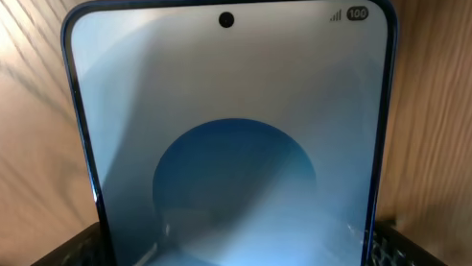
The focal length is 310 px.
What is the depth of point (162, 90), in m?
0.07
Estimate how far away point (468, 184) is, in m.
0.33
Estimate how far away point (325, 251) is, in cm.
8.7
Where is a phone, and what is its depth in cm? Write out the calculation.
Position in the image: (230, 84)
Edges: (84, 148), (381, 146)
Span in pixels = √((381 − 84)² + (148 − 146)²) = 297 px
True span ≈ 7.5 cm
Distance = focal length × true span ÷ span in pixels = 310 × 7.5 ÷ 297 = 7.8 cm
